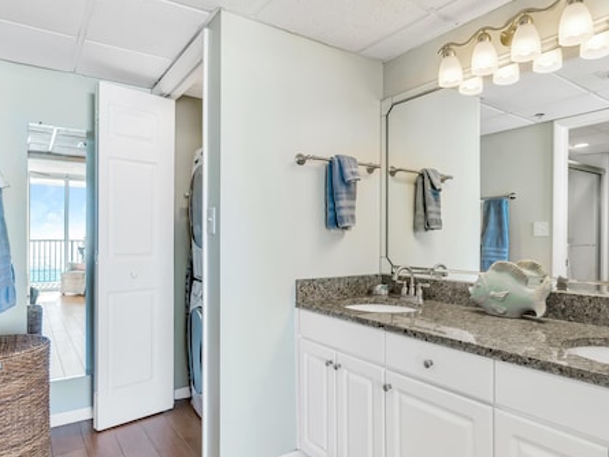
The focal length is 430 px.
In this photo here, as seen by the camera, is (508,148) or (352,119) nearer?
(508,148)

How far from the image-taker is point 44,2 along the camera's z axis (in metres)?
2.02

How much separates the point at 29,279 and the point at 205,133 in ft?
4.93

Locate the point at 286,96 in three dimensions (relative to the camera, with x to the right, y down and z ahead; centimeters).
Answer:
(-8, -66, 222)

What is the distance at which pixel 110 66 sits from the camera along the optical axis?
2.73 metres

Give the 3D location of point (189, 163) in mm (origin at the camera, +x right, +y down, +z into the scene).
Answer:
(-851, -482, 3355)

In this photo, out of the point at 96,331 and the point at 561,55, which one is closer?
the point at 561,55

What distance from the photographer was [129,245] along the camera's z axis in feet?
9.32

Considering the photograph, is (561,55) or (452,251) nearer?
(561,55)

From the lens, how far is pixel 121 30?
2.26 metres

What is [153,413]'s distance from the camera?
2.89 m

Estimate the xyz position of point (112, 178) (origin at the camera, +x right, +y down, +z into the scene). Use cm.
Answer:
(-117, -30, 279)

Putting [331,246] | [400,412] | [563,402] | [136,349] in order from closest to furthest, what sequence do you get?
[563,402], [400,412], [331,246], [136,349]

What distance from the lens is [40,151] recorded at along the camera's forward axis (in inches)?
110

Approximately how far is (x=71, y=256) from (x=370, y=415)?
215cm

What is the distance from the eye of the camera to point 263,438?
2088 mm

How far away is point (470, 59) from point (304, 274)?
4.33ft

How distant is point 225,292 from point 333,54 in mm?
1397

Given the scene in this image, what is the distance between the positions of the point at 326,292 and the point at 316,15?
4.41 ft

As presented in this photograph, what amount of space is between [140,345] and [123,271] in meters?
0.49

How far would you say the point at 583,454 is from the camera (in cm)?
101

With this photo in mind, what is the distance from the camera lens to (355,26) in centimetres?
216

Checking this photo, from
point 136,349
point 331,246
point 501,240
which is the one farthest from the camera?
point 136,349
